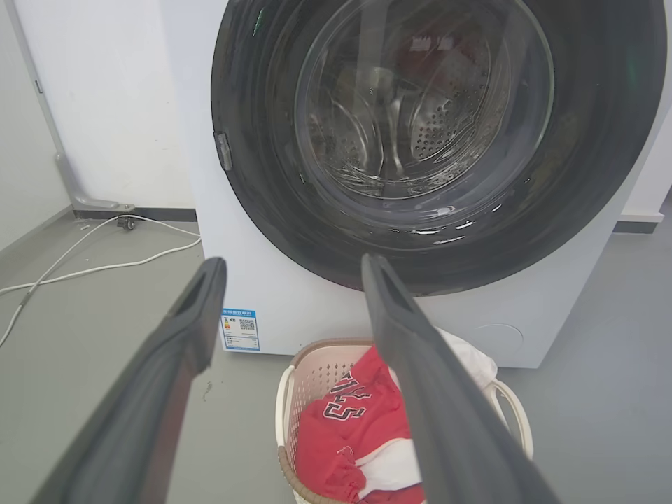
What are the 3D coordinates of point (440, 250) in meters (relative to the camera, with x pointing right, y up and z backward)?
(0.144, 0.002, -0.489)

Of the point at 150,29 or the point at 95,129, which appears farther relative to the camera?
the point at 95,129

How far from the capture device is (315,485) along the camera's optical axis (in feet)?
1.379

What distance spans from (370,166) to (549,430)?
543mm

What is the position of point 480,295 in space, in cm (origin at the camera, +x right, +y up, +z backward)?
(23.3, -7.0, -57.7)

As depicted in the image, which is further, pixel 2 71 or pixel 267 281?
pixel 2 71

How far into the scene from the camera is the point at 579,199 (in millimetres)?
430

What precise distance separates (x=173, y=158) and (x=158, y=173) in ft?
0.270

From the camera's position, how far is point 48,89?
3.095ft

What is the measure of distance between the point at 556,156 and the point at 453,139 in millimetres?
127

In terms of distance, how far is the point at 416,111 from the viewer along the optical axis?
46.6cm

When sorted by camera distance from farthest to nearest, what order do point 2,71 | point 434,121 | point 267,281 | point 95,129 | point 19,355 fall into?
point 95,129 > point 2,71 > point 19,355 > point 267,281 > point 434,121

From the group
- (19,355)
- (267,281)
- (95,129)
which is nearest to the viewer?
(267,281)

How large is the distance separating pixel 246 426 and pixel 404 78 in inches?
23.47

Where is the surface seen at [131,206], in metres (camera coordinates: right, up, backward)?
(-0.721, 0.159, -1.152)

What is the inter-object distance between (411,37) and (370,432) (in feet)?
1.747

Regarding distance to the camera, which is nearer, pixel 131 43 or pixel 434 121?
pixel 434 121

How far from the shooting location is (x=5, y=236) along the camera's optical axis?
0.872 metres

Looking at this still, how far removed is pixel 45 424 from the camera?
1.860 ft

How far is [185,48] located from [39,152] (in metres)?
0.941

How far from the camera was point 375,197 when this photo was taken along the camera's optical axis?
52.7cm

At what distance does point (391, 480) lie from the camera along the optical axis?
17.39 inches

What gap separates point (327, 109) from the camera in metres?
0.453
